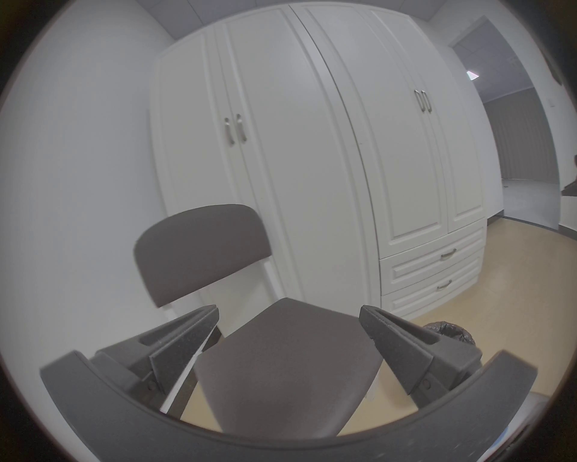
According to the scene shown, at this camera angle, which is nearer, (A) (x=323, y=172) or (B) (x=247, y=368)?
(B) (x=247, y=368)

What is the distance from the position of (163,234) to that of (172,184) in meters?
0.342

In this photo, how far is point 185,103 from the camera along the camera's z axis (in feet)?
1.499

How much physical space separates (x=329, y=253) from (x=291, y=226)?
174mm

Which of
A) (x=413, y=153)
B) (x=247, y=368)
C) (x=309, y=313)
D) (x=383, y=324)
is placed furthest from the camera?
(x=413, y=153)

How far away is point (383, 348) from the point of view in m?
0.061

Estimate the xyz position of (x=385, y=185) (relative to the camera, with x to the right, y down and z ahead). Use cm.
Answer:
(35.7, -17.0, 50.0)

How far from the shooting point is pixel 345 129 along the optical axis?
1.528ft

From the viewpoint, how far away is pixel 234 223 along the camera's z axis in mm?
452

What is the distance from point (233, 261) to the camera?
17.00 inches

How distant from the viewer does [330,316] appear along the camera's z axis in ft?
1.244

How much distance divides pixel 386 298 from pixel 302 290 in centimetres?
38.9

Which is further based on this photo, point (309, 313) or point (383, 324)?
point (309, 313)

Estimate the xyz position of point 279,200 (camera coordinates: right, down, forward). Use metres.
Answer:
(-0.028, -0.108, 0.532)

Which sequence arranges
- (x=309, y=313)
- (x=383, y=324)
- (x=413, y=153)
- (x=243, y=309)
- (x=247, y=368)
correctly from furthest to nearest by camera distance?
(x=243, y=309)
(x=413, y=153)
(x=309, y=313)
(x=247, y=368)
(x=383, y=324)

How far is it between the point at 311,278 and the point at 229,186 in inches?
18.19

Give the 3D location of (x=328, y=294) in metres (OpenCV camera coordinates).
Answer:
(0.166, 0.258, 0.603)

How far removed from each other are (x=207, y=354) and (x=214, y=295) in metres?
0.332

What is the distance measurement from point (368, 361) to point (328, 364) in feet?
0.252

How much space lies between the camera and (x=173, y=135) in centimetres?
49.1

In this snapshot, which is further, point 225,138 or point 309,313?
point 225,138

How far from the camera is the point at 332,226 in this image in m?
0.542

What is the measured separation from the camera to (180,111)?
1.530 ft
